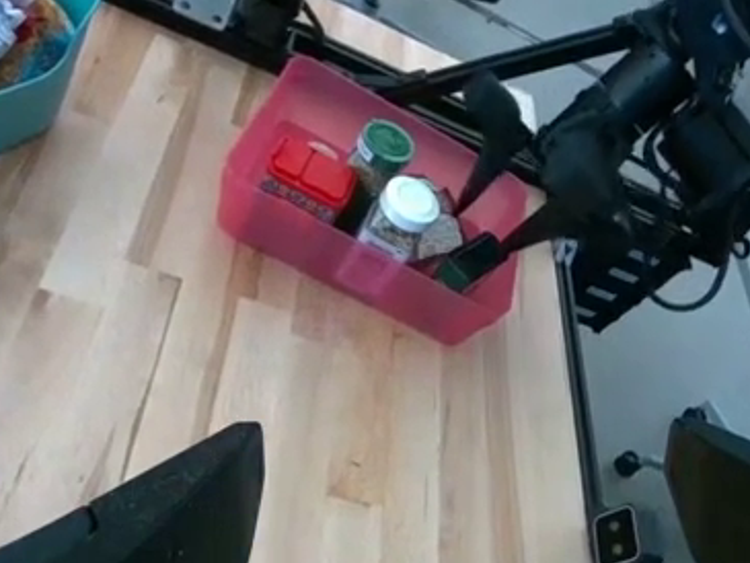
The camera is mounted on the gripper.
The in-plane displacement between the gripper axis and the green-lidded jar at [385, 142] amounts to 2.9 cm to the left and 1.6 cm up.
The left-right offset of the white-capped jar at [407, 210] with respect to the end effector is 1.1 cm to the left.
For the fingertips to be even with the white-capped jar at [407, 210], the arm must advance 39.7 cm.
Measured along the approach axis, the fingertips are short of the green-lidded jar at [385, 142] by 44.2 cm.
